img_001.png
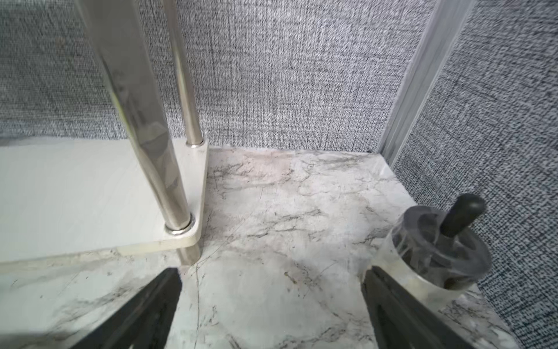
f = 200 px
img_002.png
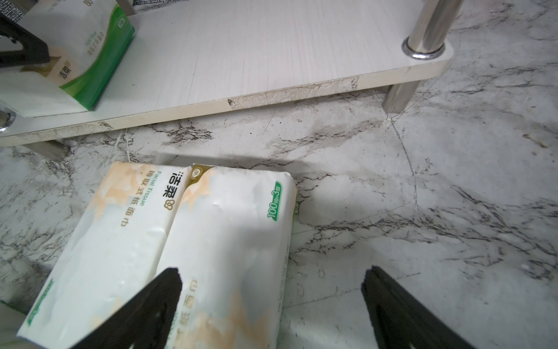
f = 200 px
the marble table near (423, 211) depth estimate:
17.3 cm
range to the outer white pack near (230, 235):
13.5 cm
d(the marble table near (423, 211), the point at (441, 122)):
9.6 cm
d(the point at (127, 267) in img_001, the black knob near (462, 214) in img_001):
34.4 cm
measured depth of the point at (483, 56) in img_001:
29.4 cm
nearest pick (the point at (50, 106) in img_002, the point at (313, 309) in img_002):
the point at (313, 309) in img_002
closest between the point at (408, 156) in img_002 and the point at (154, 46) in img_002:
the point at (408, 156) in img_002
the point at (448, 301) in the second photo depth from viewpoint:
14.4 cm
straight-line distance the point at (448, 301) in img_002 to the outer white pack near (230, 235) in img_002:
16.7 cm
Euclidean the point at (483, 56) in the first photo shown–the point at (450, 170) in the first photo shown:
16.5 cm
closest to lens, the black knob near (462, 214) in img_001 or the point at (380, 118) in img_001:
the black knob near (462, 214) in img_001
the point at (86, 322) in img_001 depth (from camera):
19.9 cm
